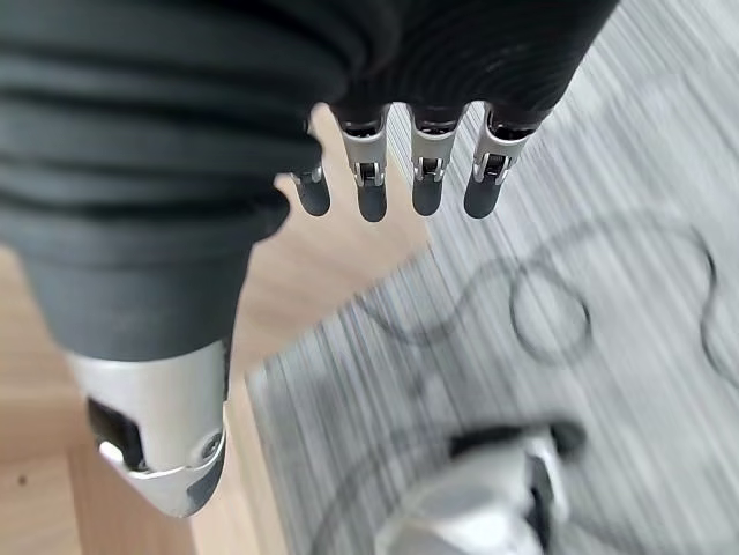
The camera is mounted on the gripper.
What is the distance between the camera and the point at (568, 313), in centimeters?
52.6 centimeters
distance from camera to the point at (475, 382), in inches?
22.0 inches
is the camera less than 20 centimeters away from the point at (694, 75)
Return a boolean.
False
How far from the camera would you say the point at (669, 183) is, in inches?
19.7 inches
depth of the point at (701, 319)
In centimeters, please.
46.6 centimeters
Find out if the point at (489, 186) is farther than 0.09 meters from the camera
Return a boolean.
True
